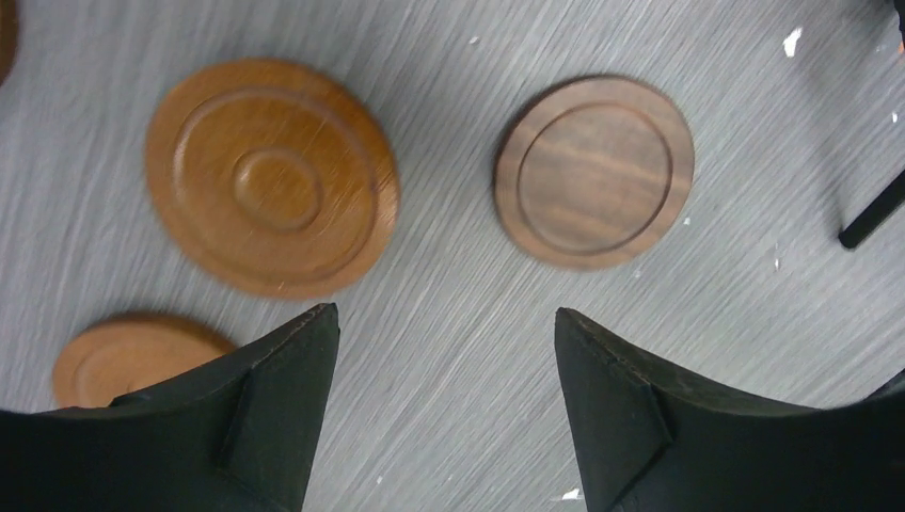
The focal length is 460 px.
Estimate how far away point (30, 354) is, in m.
0.248
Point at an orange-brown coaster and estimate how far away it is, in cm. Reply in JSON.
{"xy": [272, 176], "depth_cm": 20.2}
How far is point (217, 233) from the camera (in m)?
0.210
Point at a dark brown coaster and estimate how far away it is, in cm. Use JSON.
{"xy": [594, 171], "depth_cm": 20.7}
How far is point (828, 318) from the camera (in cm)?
24.9
